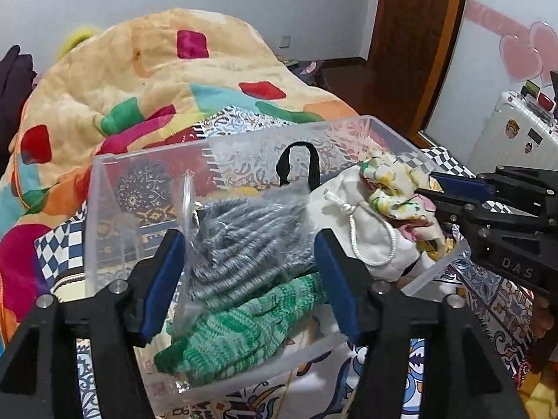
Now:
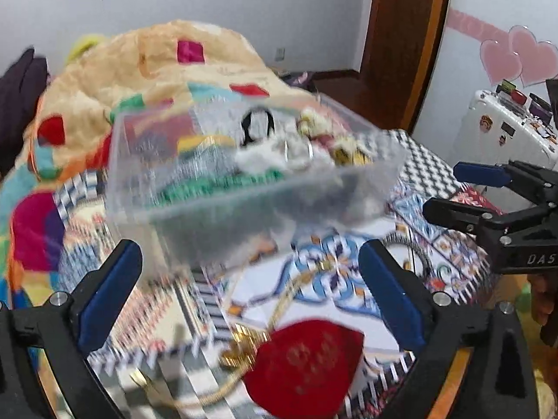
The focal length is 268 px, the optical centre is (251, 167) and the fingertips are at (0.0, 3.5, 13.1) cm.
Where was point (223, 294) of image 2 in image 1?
[269, 417]
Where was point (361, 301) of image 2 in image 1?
[419, 396]
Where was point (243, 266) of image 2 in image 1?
[290, 379]
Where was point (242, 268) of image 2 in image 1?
[289, 381]
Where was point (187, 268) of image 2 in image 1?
[221, 392]
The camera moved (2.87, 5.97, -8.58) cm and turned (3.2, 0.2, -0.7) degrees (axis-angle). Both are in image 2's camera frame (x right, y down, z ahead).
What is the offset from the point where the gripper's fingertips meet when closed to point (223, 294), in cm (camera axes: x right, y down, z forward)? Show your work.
Same point in image 1: (269, 417)
Lens distortion: too large to triangulate
Depth by eye ≈ 18.1 cm
Right of the camera ≈ -2.1 cm
Down from the camera ≈ 9.4 cm
From the fingertips = (right, down, depth) - fingertips = (-2.1, 9.4, 18.1) - (0.0, 3.5, 13.1) = (-2.1, 5.9, 5.0) cm
Is that point where the fingertips would close? no
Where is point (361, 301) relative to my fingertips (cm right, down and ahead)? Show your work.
Same point in image 1: (419, 396)
Lens distortion: too large to triangulate
Depth by eye ≈ 17.7 cm
Right of the camera ≈ 8.5 cm
Down from the camera ≈ 10.5 cm
From the fingertips = (right, down, depth) - fingertips = (8.5, 10.5, 17.7) - (0.0, 3.5, 13.1) = (8.5, 7.0, 4.6) cm
Is that point where the fingertips would close? no
